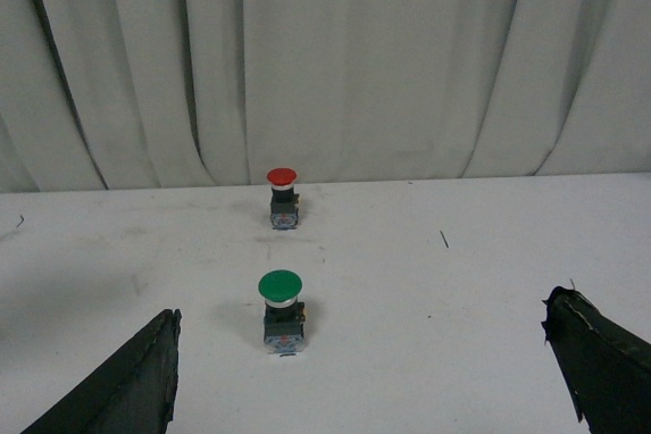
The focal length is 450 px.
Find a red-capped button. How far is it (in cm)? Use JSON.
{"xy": [278, 176], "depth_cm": 57.7}
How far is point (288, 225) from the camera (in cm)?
60.2
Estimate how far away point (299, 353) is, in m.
0.426
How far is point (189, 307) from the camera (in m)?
0.484
